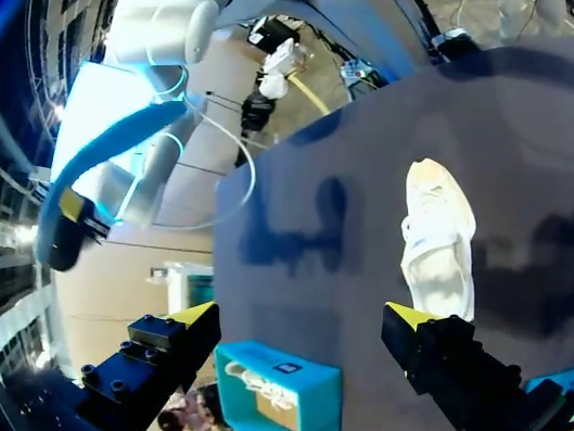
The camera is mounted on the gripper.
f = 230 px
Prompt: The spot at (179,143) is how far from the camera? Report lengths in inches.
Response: Roughly 17.7 in.

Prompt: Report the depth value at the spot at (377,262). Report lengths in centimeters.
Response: Roughly 41.6 cm.

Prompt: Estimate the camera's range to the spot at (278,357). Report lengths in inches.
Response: Roughly 20.6 in.

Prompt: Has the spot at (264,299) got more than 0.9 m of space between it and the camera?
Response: No.

